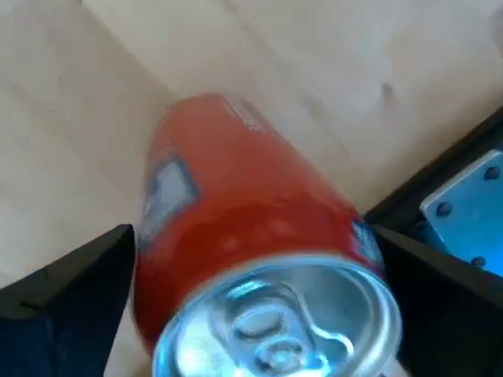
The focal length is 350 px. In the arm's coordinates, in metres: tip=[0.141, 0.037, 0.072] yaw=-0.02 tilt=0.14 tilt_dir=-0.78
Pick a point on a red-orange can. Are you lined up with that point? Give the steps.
Red-orange can: pixel (241, 226)
Where the gripper would land: (253, 241)
Error right in the image ≈ -0.008 m
Error up in the image ≈ 0.024 m
Image right, in the arm's axes = (cos(yaw), sin(yaw)) = (cos(-0.02), sin(-0.02)) = (1.000, -0.020)
Image up, in the arm's axes = (-sin(yaw), cos(yaw)) = (0.020, 1.000)
Move = error right × image right + error up × image up = -0.008 × (1.000, -0.020) + 0.024 × (0.020, 1.000) = (-0.008, 0.024) m
Goal = tip + move = (0.141, 0.037) + (-0.008, 0.024) = (0.133, 0.061) m
Length of the move = √((-0.008)² + 0.024²) = 0.025 m
Lined up (within 0.02 m)? 0.025 ≥ 0.02, so no
